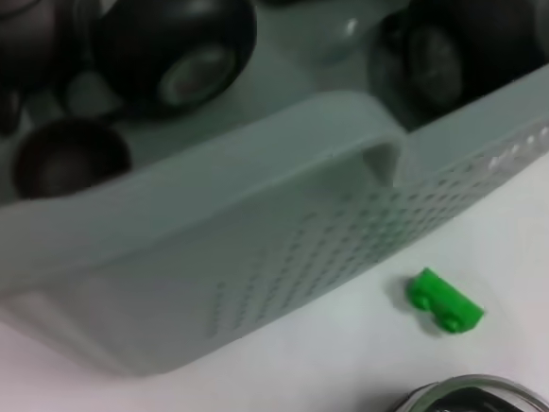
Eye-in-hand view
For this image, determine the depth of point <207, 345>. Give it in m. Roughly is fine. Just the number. 0.23
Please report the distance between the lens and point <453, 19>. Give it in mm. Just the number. 265
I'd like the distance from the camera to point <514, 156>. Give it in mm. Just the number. 222
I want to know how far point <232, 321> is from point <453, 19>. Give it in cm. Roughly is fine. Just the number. 17
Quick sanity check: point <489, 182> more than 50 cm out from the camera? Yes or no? no
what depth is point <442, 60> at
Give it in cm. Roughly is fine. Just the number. 28
